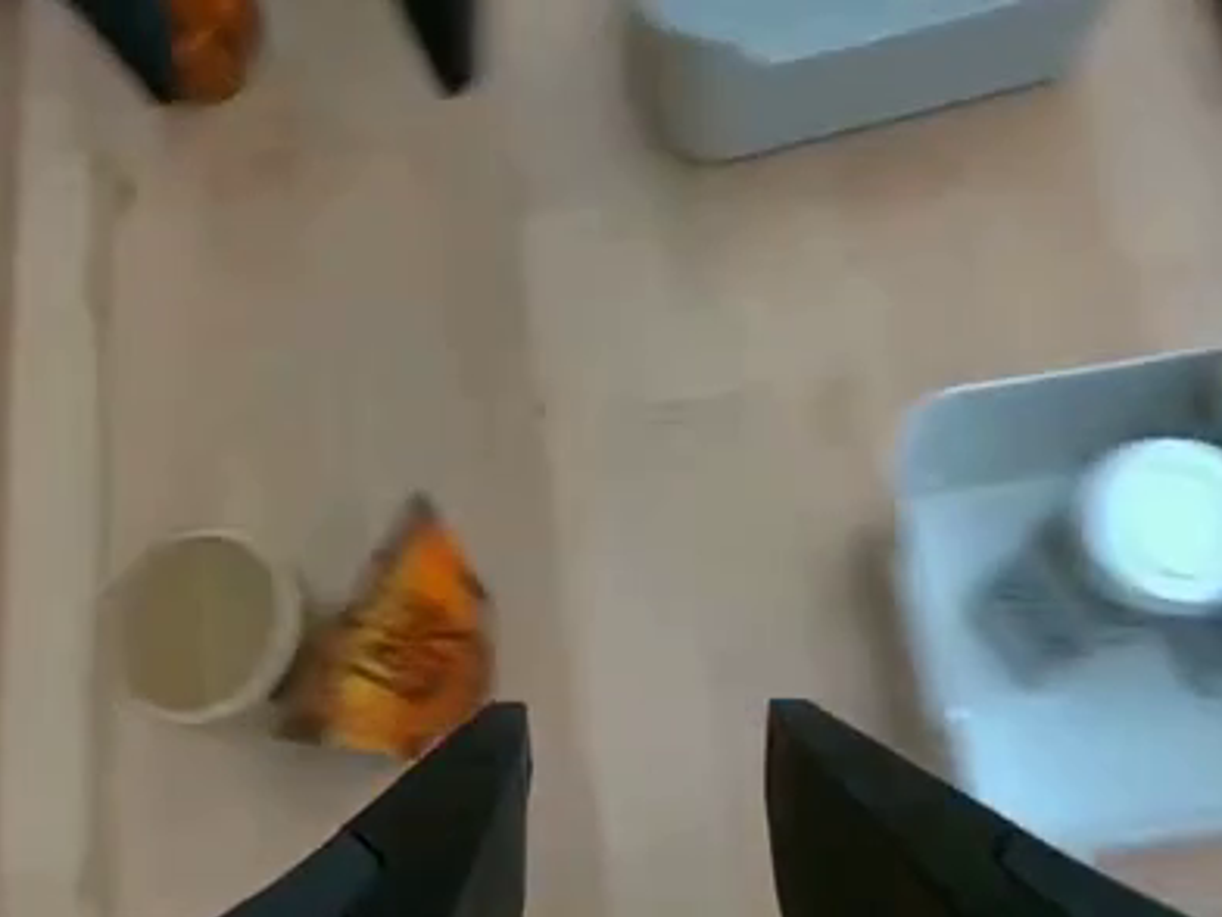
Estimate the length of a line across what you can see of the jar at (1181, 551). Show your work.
Physical size ≈ 4.5 cm
Opposite edges: (1181, 441), (1181, 616)
Size in the image = 616 - 441 = 175 px
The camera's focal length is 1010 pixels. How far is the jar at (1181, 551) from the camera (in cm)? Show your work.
Distance from the camera = focal length * physical size / size in the image = 1010 * 4.5 / 175 = 26.0 cm
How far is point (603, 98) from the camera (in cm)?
44.5
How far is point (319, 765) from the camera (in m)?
0.382
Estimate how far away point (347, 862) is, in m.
0.068
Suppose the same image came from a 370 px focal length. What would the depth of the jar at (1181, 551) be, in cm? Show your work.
Distance from the camera = focal length * physical size / size in the image = 370 * 4.5 / 175 = 9.5 cm
